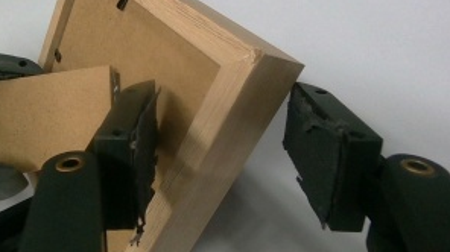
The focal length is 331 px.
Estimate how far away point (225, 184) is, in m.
0.110
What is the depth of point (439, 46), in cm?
16.0
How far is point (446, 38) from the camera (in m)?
0.161
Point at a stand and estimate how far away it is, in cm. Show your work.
Position in the image: (25, 113)
Edge pixels: (15, 80), (29, 170)
Size in pixels = sqrt((29 - 15)^2 + (170 - 80)^2) = 91 px
Physical size: about 3.6 cm
Depth = focal length * physical size / size in pixels = 331 * 3.6 / 91 = 13.1 cm
